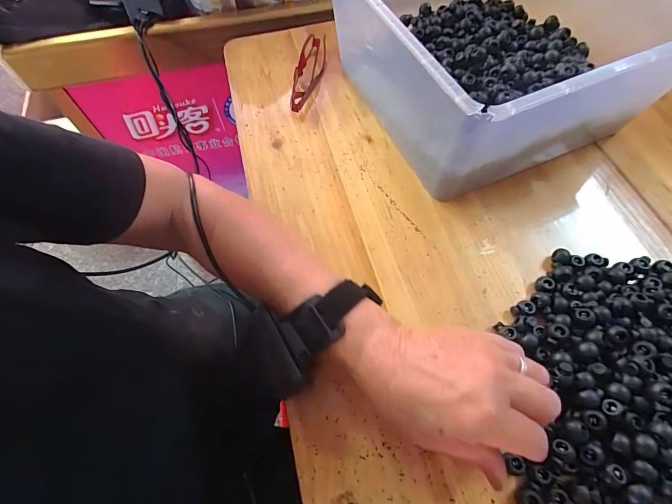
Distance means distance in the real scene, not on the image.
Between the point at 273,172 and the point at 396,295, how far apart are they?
0.649 ft

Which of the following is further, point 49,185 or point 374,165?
point 374,165

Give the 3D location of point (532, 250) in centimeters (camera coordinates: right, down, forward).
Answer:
(19.4, -0.1, 35.6)

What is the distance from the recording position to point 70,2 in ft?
1.818

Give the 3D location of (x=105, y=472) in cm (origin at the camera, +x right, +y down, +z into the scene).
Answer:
(-20.6, 19.7, 30.6)

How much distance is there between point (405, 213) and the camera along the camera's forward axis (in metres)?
0.374

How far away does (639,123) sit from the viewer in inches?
16.54

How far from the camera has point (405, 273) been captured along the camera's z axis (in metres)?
0.343

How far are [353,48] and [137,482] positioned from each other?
545mm

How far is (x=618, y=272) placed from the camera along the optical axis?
33.3cm

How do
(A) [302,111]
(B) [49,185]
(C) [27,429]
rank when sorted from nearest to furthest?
(B) [49,185], (C) [27,429], (A) [302,111]

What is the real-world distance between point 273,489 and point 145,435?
13.5cm

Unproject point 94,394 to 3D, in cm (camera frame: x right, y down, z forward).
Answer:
(-23.1, 13.6, 32.6)

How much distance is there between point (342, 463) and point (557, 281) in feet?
0.811

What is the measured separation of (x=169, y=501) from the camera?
0.312 metres

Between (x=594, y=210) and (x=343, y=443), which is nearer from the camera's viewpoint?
(x=343, y=443)

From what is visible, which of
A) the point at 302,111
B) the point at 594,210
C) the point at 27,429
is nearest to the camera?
the point at 27,429

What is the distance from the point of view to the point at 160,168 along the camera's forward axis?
269 mm

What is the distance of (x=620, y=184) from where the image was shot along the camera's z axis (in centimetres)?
39.0

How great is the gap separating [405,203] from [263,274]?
0.186m

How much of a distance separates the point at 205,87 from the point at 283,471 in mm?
631

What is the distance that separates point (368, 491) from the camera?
0.864 feet
